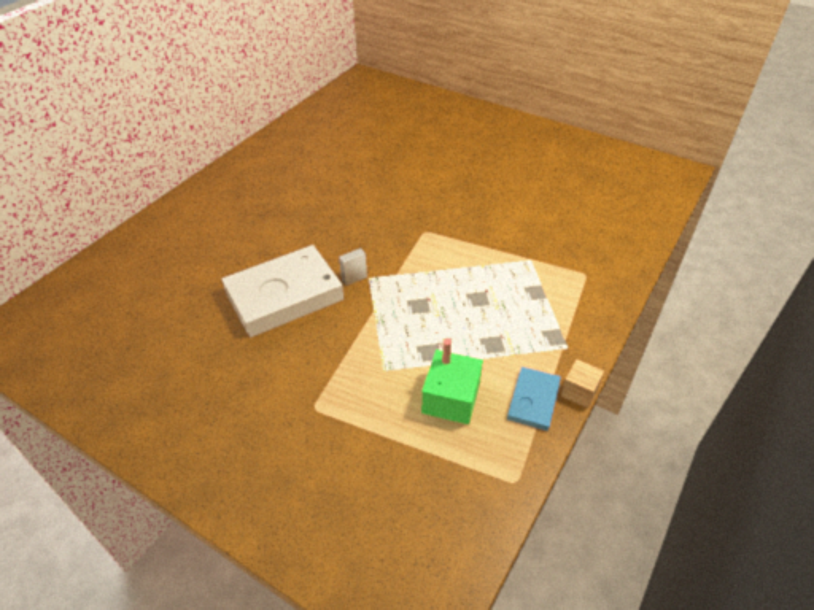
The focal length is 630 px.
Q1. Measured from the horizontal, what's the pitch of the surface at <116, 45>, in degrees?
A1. 90

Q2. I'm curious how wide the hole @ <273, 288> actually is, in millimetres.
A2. 49

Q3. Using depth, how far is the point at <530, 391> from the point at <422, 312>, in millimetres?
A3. 235

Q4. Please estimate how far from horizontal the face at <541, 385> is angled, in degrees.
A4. 0

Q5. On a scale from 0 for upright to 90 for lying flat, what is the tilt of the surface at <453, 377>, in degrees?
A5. 90

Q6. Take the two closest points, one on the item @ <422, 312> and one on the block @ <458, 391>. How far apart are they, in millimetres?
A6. 14

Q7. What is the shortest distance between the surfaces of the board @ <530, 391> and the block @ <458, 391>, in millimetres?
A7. 50

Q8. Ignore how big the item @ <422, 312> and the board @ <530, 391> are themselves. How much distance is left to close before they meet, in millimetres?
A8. 33

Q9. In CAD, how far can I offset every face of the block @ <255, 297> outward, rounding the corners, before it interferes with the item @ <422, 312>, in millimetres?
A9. 49

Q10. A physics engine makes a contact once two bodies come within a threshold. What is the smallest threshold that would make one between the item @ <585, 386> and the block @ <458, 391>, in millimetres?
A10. 121

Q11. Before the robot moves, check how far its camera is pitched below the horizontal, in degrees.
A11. 46

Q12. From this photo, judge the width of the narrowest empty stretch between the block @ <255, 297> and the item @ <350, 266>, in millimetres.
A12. 17

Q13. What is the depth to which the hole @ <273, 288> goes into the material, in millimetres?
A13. 6

